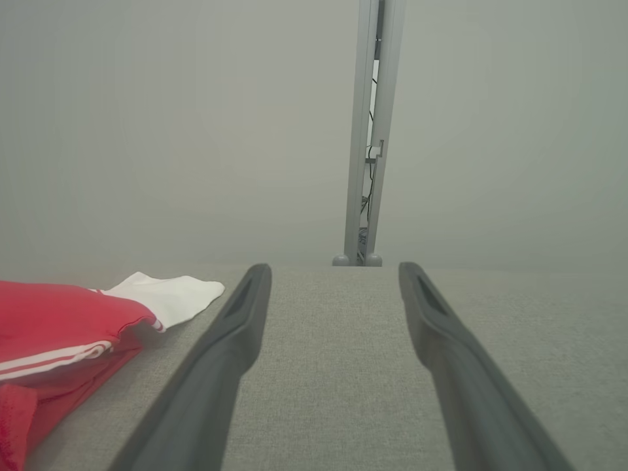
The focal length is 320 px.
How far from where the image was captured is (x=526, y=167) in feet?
2.024

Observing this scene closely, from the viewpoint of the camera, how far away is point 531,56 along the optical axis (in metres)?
0.532

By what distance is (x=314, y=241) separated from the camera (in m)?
0.712

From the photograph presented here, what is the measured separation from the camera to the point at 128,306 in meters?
0.273

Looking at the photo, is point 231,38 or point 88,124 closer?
point 231,38

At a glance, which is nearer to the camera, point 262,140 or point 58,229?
point 262,140

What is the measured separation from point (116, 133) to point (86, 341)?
0.519 m

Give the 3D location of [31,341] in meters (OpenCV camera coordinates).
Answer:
(-0.188, 0.070, 0.223)

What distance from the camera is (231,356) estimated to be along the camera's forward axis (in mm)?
75

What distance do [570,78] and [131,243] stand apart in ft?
3.082

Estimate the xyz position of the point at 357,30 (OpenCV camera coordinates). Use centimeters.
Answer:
(7.4, -35.1, 53.5)

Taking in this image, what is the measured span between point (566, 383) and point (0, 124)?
94.5cm

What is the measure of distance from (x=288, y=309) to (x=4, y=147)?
69.2 centimetres

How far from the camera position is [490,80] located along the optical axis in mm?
555

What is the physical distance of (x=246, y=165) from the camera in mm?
643

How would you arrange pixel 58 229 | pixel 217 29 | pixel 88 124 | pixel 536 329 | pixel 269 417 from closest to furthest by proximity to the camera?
pixel 269 417 < pixel 536 329 < pixel 217 29 < pixel 88 124 < pixel 58 229

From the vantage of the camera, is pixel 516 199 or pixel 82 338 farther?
pixel 516 199

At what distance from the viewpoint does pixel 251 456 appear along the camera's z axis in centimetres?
20.6

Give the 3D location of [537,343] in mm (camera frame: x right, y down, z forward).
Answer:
(214, 104, 292)

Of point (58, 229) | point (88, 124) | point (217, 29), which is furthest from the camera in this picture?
point (58, 229)

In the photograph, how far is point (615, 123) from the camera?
0.565 m

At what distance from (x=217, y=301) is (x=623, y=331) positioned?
1.437ft

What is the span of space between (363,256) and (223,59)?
484 millimetres
